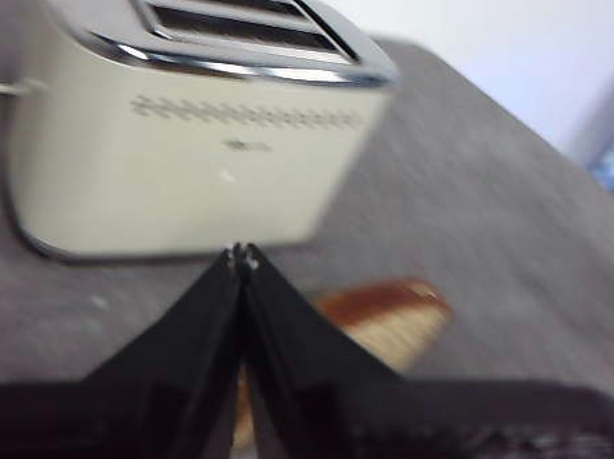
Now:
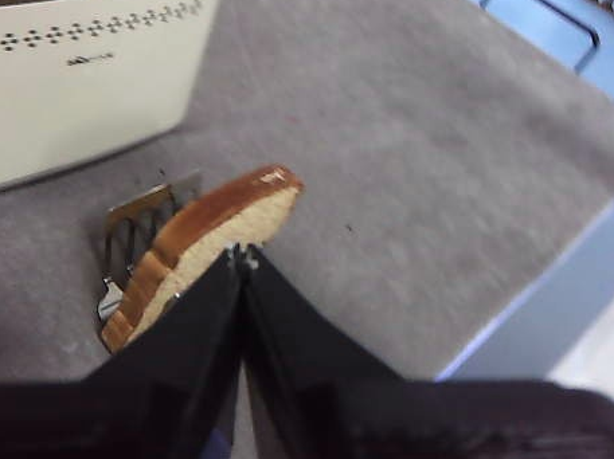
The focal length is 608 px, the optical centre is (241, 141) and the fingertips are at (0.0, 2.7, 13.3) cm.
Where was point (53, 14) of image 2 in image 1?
[228, 93]
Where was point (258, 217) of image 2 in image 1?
[399, 336]
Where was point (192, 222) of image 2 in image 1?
[333, 313]
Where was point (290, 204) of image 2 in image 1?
[434, 336]
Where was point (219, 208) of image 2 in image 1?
[363, 303]
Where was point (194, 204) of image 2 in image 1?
[335, 295]
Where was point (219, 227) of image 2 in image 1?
[360, 328]
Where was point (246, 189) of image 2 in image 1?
[394, 294]
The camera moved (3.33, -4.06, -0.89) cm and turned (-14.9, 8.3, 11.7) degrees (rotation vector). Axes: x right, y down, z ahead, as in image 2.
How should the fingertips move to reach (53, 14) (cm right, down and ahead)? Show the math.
In image 1: (228, 93)
Lens distortion: small
With the camera's turn undone = (228, 93) rotated by (14.9, -8.3, -11.7) degrees = (109, -61)
Disparity in y = -61 - 14 = -75 px
Pixels from centre = -61 - 141 = -202 px
Depth = (focal length × move down - pixels from centre × move ahead) / disparity = (608 × (-4.06) - (-202) × (-0.89)) / (-75) = (-2468.48 - 179.78) / (-75) = -2648.26 / (-75) = 35.3 cm
Right of the camera = (x - centre x) × depth / focal length = (53 - 241) × 35.3 / 608 = -10.9 cm
Down from the camera = (y - centre y) × depth / focal length = (14 - 141) × 35.3 / 608 = -7.4 cm
From the fingertips = (right, down, depth) - fingertips = (-10.9, -7.4, 35.3) - (0.0, 2.7, 13.3) = (-10.9, -10.1, 22.0) cm
Between the fingers? no
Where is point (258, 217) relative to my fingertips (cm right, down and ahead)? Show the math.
In image 1: (399, 336)
Lens distortion: small
With the camera's turn undone = (399, 336) rotated by (14.9, -8.3, -11.7) degrees = (321, 145)
Disparity in y = 145 - 217 = -72 px
Pixels from centre = 145 - 141 = 4 px
Depth = (focal length × move down - pixels from centre × move ahead) / disparity = (608 × (-4.06) - 4 × (-0.89)) / (-72) = (-2468.48 - (-3.56)) / (-72) = -2464.92 / (-72) = 34.2 cm
Right of the camera = (x - centre x) × depth / focal length = (258 - 241) × 34.2 / 608 = 1.0 cm
Down from the camera = (y - centre y) × depth / focal length = (217 - 141) × 34.2 / 608 = 4.3 cm
From the fingertips = (right, down, depth) - fingertips = (1.0, 4.3, 34.2) - (0.0, 2.7, 13.3) = (1.0, 1.6, 20.9) cm
Between the fingers? no
